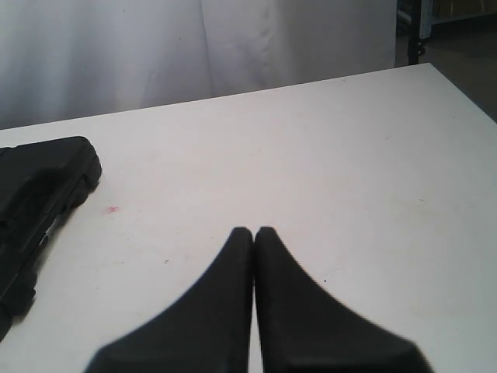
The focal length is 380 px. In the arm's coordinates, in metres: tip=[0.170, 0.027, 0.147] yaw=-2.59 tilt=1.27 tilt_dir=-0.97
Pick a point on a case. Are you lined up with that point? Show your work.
Case: pixel (39, 187)
Going straight down, the gripper lands: below the picture
Error right in the picture: about -0.269 m
Error up in the picture: about 0.269 m
Picture right, in the arm's axes = (cos(yaw), sin(yaw)) = (cos(-2.59), sin(-2.59)) = (-0.852, -0.524)
Picture up, in the arm's axes = (-sin(yaw), cos(yaw)) = (0.524, -0.852)
Move = error right * picture right + error up * picture up = -0.269 * (-0.852, -0.524) + 0.269 * (0.524, -0.852) = (0.370, -0.088) m
Target = tip + move = (0.170, 0.027) + (0.370, -0.088) = (0.540, -0.061) m
Length of the move = sqrt(0.370^2 + (-0.088)^2) = 0.380 m
Lined up (within 0.02 m)? 0.380 >= 0.02, so no
